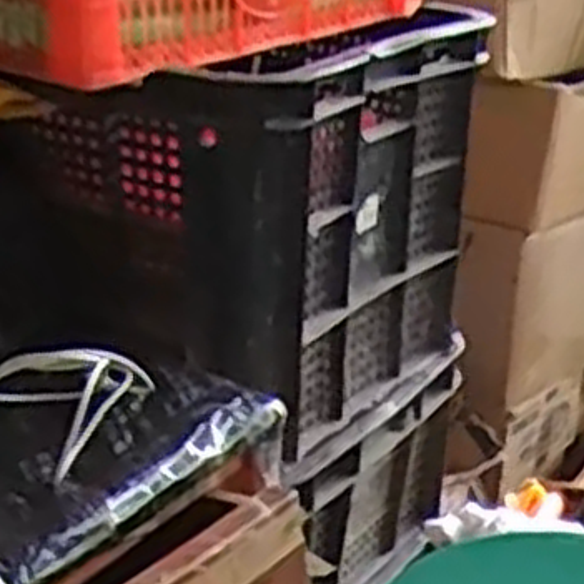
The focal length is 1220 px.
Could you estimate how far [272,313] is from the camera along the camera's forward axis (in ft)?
2.82

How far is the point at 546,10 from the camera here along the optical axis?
66.06 inches

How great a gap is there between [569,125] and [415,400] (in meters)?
0.72

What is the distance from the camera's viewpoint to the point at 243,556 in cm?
64.3

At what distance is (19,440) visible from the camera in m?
0.68

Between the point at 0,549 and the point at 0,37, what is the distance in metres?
0.38

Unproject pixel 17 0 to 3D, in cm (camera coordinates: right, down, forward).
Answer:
(-18.1, -19.2, 81.3)

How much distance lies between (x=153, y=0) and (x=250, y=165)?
0.457 feet

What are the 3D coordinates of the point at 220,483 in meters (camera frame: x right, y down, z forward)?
(-0.042, 0.112, 0.707)

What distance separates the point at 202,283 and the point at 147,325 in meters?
0.05

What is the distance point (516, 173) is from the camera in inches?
63.30

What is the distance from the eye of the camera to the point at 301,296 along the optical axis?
2.850 feet

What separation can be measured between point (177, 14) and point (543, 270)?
925 millimetres

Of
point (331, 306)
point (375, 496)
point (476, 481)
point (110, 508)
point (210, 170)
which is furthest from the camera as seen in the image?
point (476, 481)

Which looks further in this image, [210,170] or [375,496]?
[375,496]

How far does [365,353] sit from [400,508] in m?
0.18

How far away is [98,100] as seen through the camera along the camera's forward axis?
0.82m

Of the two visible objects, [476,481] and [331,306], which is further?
[476,481]

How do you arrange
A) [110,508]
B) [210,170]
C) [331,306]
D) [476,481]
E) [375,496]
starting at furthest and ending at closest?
[476,481] → [375,496] → [331,306] → [210,170] → [110,508]

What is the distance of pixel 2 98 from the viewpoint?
2.690ft

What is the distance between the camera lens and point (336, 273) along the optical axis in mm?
902

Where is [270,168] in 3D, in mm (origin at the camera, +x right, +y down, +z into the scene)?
(-14, -80, 801)
